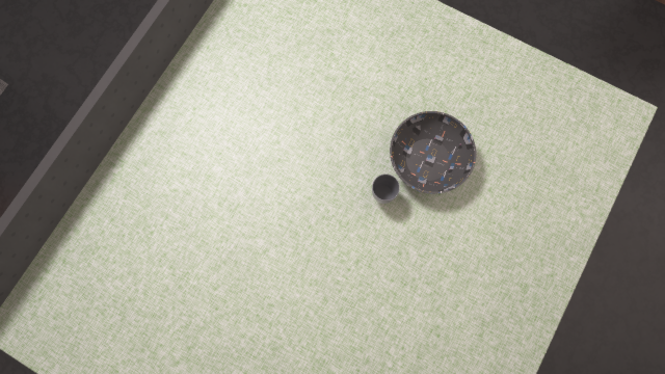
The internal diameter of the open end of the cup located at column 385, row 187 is 5.0cm.
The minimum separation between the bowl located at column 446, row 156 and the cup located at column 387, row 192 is 0.9cm.
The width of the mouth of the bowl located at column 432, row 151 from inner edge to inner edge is 16.0cm.
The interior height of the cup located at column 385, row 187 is 6.0cm.
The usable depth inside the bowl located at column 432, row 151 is 5.6cm.
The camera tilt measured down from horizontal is 77°.
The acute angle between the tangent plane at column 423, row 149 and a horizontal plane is 0°.
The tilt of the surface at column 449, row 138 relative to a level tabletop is 47°.
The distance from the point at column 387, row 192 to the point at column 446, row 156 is 14.6cm.
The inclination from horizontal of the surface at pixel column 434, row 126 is 53°.
